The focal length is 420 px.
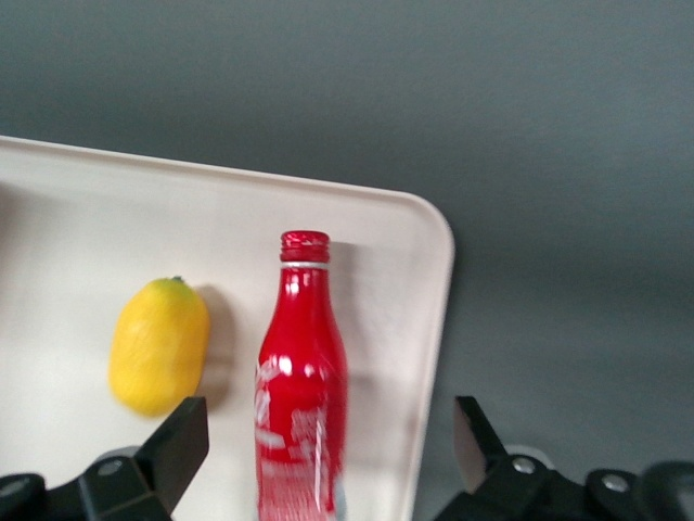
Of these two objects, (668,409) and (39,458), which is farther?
(39,458)

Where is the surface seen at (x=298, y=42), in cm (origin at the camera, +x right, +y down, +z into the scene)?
(-3.8, -15.7, 29.9)

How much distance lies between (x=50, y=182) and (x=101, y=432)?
0.184 m

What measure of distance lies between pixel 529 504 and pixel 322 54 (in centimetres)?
29.5

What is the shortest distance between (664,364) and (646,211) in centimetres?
9.7

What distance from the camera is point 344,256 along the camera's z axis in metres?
0.280

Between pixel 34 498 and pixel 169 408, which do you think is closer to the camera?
pixel 34 498

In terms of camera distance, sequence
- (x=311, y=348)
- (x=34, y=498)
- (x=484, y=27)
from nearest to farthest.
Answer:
(x=34, y=498) → (x=311, y=348) → (x=484, y=27)

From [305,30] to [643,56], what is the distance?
231 millimetres

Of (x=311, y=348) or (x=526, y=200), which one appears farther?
(x=526, y=200)

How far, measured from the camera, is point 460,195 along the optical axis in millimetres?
278

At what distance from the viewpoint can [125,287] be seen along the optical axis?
293mm

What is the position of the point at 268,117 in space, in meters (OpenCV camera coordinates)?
(-0.059, -0.102, 0.296)

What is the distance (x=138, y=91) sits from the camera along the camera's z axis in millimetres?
307

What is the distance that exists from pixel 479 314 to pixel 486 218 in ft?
0.206

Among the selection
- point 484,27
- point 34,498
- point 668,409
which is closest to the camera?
point 34,498

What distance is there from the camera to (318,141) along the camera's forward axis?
0.290 metres

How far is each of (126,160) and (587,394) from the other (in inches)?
13.68

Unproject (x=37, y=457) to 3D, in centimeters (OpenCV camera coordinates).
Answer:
(-22.0, 13.8, 29.0)

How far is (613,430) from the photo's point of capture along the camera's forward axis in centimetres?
25.7

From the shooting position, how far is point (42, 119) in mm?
313

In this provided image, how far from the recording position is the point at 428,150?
283 millimetres

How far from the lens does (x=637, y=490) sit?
0.086 metres
